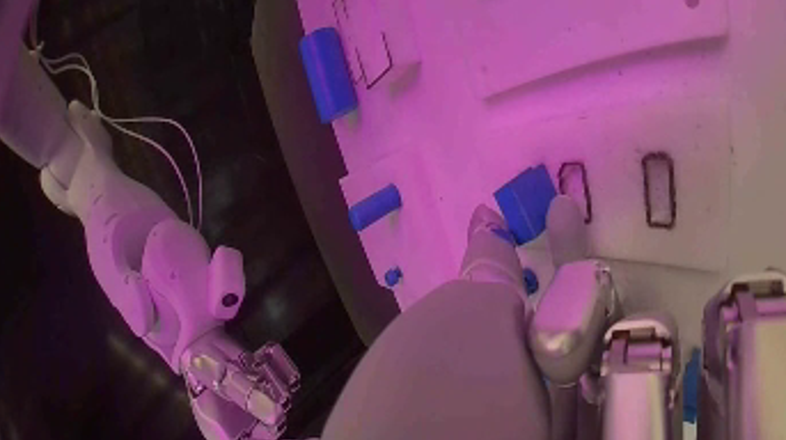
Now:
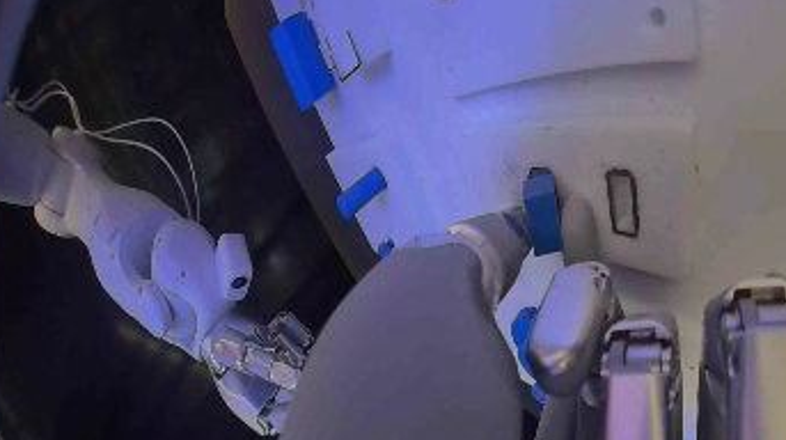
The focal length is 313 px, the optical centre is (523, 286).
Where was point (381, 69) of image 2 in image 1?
[408, 81]
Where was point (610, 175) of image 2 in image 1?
[647, 160]
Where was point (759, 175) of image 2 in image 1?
out of view
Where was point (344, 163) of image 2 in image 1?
[358, 185]
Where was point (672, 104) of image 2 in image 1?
[705, 85]
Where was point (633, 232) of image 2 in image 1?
[669, 222]
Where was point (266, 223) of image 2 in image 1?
[266, 265]
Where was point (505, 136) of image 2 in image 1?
[536, 131]
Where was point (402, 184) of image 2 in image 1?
[418, 201]
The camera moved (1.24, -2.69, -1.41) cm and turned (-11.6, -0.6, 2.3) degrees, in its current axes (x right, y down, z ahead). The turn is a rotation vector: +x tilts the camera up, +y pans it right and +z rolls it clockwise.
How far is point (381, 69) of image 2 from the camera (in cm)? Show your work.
Same point in image 1: (408, 81)
Lens distortion: too large to triangulate
Depth by eye ≈ 16.6 cm
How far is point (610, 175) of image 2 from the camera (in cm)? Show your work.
Same point in image 1: (647, 160)
Lens distortion: too large to triangulate
Depth by eye ≈ 11.2 cm
